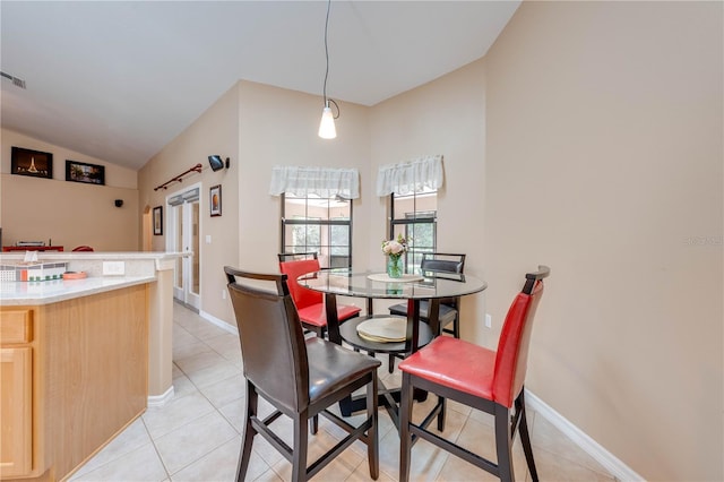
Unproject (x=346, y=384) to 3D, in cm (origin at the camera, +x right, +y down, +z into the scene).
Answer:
(-7, 62, 121)

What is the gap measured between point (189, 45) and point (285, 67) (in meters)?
0.87

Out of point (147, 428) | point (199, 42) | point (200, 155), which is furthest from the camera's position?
point (200, 155)

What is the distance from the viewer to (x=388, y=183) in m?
3.43

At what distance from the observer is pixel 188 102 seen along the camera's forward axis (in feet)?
11.9

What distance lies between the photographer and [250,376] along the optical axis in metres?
1.23

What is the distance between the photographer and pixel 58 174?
18.1 feet

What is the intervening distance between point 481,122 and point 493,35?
0.69m

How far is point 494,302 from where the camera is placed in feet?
7.82

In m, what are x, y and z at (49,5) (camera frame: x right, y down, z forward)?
(-2.45, -1.85, 2.18)

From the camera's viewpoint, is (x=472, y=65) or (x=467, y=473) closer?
(x=467, y=473)

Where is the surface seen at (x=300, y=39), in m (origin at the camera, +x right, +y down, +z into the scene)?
(-0.56, -1.83, 2.52)

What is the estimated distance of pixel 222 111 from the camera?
3465 mm

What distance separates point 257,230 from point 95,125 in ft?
11.7

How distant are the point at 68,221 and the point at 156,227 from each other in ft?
5.90

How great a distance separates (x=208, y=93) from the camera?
3.41 m

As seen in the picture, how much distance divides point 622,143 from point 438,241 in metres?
1.86

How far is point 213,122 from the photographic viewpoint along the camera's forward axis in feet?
12.0

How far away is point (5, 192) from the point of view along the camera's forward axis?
4965 millimetres

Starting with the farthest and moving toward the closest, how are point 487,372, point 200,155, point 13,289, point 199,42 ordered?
point 200,155, point 199,42, point 13,289, point 487,372

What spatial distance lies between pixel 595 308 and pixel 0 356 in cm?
278

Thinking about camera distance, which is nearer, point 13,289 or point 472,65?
point 13,289

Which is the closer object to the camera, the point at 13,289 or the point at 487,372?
the point at 487,372
